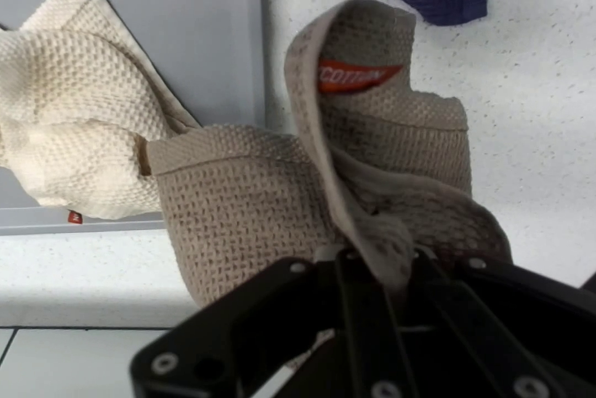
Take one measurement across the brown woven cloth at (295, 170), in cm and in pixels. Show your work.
Real size ≈ 12.9 cm
Opposite edges: (163, 210), (465, 119)
Size in pixels = √((465 - 163)² + (210 - 119)²) = 315 px
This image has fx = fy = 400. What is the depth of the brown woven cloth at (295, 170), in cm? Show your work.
Depth = focal length · real size / size in pixels = 400 · 12.9 / 315 = 16.4 cm
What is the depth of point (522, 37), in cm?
29.0
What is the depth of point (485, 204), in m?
0.40
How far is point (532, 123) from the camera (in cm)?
34.0
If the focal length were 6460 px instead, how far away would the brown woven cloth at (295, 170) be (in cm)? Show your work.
Depth = focal length · real size / size in pixels = 6460 · 12.9 / 315 = 264.6 cm
